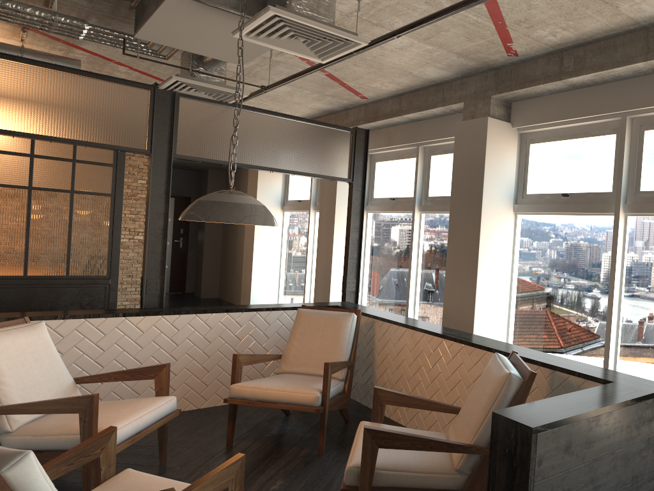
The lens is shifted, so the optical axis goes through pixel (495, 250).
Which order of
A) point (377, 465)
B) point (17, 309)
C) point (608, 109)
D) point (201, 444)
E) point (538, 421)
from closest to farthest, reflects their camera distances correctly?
point (538, 421) → point (377, 465) → point (201, 444) → point (608, 109) → point (17, 309)

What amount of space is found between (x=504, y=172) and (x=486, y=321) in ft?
4.58

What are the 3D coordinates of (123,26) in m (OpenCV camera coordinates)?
(-3.04, -1.83, 4.33)

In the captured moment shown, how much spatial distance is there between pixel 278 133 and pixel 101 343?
2.54m

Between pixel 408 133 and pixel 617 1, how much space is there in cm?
344

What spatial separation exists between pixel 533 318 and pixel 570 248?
0.76 m

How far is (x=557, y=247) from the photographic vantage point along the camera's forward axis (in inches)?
188

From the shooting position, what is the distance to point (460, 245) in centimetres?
499

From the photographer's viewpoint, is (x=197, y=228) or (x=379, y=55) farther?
(x=197, y=228)

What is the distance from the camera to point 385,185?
6931mm

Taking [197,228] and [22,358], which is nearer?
[22,358]

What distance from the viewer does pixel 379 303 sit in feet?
22.6

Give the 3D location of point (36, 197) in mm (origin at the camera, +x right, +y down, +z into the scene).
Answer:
(-4332, -499, 5008)

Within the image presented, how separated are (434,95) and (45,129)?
10.7 feet

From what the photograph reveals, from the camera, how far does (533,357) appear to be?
3.43 meters

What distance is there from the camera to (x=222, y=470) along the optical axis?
202 centimetres

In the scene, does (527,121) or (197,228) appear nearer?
(527,121)

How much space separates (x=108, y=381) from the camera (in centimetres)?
333

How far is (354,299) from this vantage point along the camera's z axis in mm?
6198

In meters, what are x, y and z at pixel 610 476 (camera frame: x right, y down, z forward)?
(0.55, 1.07, 2.52)

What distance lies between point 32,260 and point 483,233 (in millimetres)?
4273

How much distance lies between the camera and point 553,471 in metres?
2.21

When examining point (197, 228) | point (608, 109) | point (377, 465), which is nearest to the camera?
point (377, 465)
